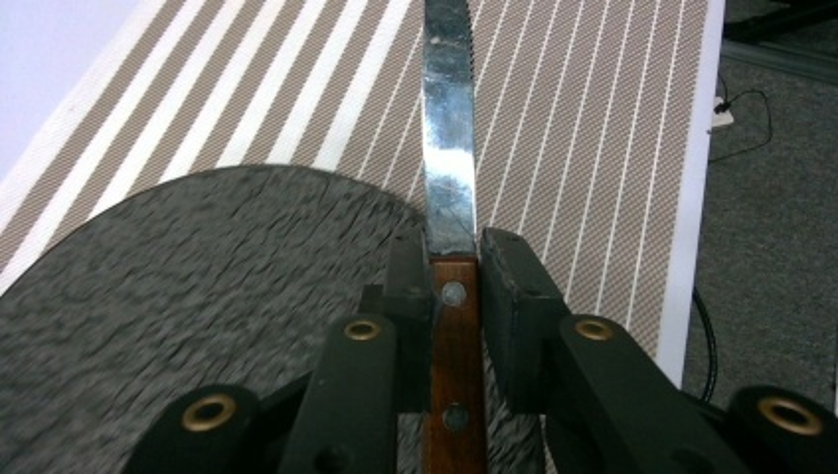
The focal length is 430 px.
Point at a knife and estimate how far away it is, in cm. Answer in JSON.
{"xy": [455, 419], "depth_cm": 8.2}
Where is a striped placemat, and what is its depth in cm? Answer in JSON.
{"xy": [275, 81], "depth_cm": 21.8}
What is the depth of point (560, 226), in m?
0.186
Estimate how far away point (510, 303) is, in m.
0.072
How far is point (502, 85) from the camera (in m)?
0.211
